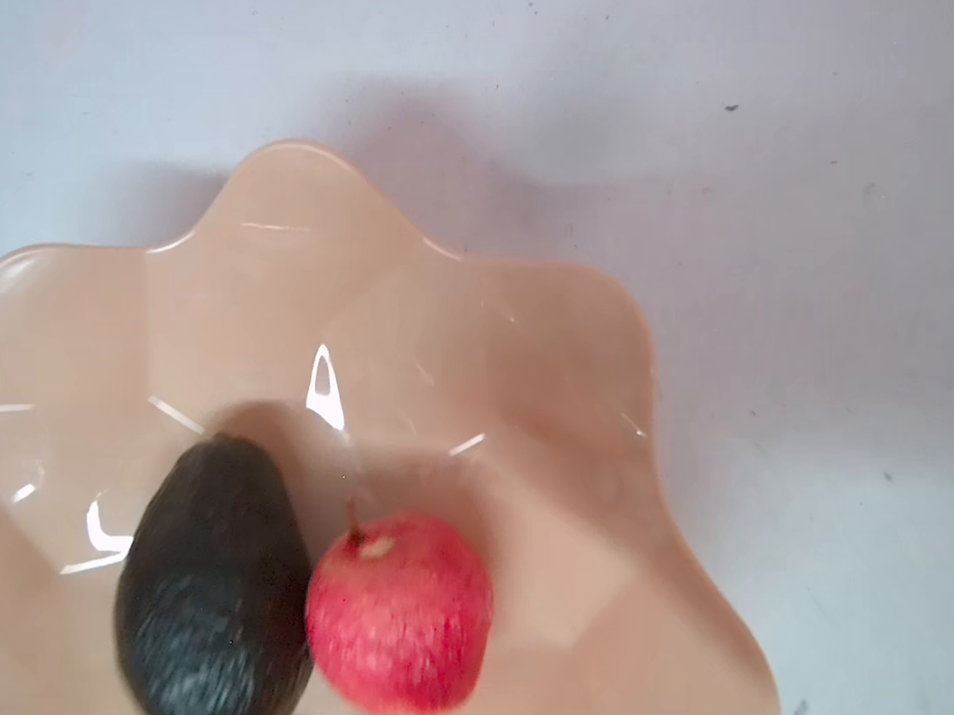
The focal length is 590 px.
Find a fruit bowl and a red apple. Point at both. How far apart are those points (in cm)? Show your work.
Fruit bowl: pixel (630, 336), depth ≈ 14.3 cm
Red apple: pixel (400, 617), depth ≈ 15.6 cm
Gap in the image plane ≈ 8.9 cm
Depth gap = 15.6 − 14.3 = 1.3 cm
Total distance = √(gap in the image plane² + depth gap²) = √(8.9² + 1.3²) = 9.0 cm
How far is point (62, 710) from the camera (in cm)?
20.0
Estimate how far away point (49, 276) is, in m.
0.18
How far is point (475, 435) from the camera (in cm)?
19.1
